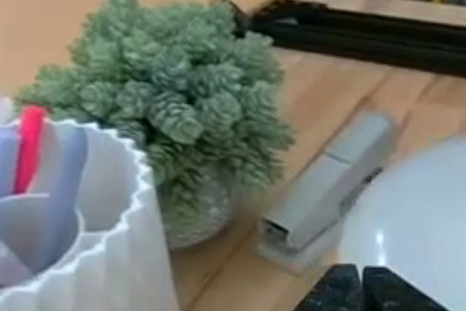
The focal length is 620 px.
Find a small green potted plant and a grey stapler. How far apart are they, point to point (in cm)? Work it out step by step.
Small green potted plant: pixel (163, 78), depth ~ 29.9 cm
Grey stapler: pixel (300, 222), depth ~ 34.9 cm
Gap across the image ~ 9.9 cm
Depth gap = 34.9 - 29.9 = 5.0 cm
Straight-line distance = sqrt(gap across the image**2 + depth gap**2) = sqrt(9.9**2 + 5.0**2) = 11.1 cm
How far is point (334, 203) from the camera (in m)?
0.37
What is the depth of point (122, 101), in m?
0.30
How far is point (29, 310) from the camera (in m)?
0.19
